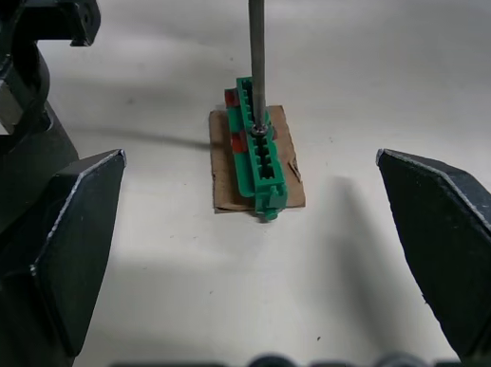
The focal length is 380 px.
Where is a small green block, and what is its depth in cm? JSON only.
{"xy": [259, 174], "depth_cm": 10.1}
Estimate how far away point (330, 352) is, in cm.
8.4
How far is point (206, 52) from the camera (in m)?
0.15
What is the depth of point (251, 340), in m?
0.09
